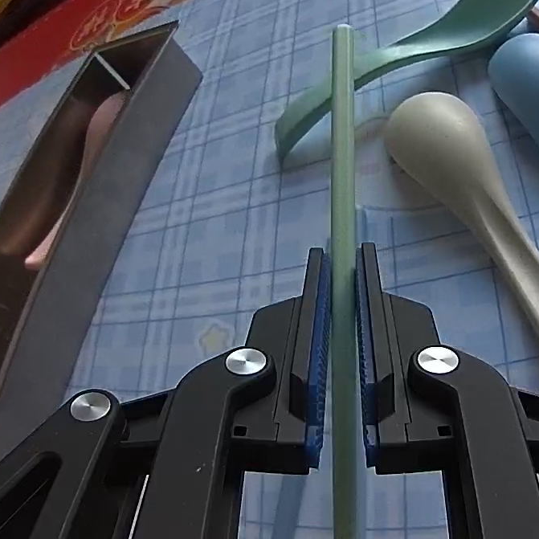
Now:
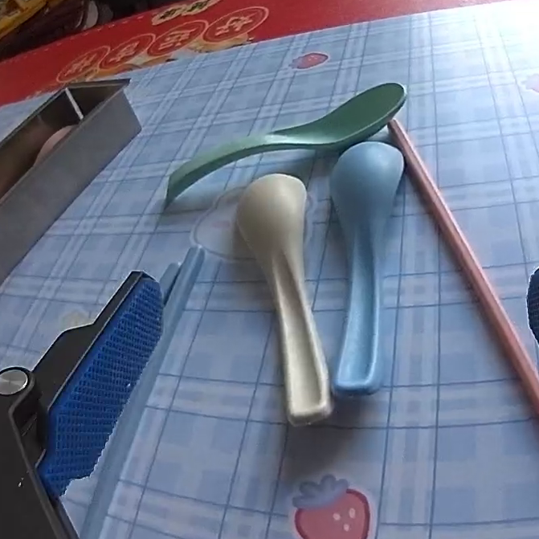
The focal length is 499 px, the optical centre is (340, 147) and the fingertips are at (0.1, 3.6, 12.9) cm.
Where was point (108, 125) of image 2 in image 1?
[166, 82]
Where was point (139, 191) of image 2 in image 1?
[234, 151]
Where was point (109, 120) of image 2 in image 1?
[166, 76]
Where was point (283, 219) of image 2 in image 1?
[463, 147]
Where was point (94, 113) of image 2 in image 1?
[147, 72]
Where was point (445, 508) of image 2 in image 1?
out of view
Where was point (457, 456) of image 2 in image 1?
out of view
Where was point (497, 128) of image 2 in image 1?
out of view
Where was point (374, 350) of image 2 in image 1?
out of view
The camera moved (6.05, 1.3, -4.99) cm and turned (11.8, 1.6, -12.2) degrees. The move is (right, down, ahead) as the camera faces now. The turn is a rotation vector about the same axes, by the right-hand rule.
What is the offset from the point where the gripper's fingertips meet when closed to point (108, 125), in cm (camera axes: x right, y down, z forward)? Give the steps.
In image 1: (166, 82)
Lens distortion: too large to triangulate
Depth ≈ 32.7 cm
Right of the camera ≈ -16.5 cm
Down from the camera ≈ -1.6 cm
Offset = (right, down, depth) − fingertips = (-16.5, -1.6, 32.7) − (0.1, 3.6, 12.9) = (-16.6, -5.2, 19.8) cm
Would closing now pinch that exact spot? no
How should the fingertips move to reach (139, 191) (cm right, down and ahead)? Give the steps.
In image 1: (234, 151)
Lens distortion: too large to triangulate
Depth ≈ 29.3 cm
Right of the camera ≈ -12.6 cm
Down from the camera ≈ 2.8 cm
Offset = (right, down, depth) − fingertips = (-12.6, 2.8, 29.3) − (0.1, 3.6, 12.9) = (-12.7, -0.8, 16.4) cm
Would closing now pinch that exact spot? no
